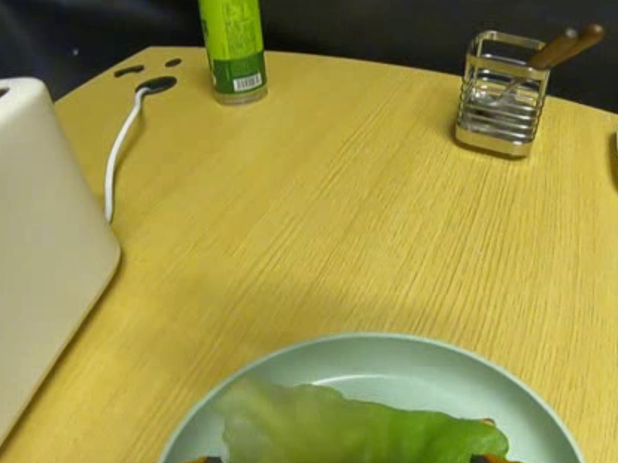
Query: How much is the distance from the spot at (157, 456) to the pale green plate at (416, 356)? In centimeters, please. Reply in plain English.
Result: About 14.8 cm, straight-line.
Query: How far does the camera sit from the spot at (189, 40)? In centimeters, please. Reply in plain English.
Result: Around 73.8 cm.
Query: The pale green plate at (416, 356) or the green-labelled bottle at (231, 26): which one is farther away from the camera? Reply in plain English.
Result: That would be the green-labelled bottle.
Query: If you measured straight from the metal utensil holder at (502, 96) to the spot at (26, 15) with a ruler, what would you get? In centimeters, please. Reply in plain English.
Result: 84.0 cm
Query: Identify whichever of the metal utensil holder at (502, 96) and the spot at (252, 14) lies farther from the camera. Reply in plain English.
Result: Looks like the spot at (252, 14).
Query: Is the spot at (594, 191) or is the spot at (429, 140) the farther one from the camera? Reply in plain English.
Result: The spot at (429, 140) is farther.
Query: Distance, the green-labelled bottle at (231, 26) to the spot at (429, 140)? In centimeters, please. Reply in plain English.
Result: roughly 24.5 cm
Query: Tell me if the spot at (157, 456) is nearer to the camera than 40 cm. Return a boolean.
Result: True
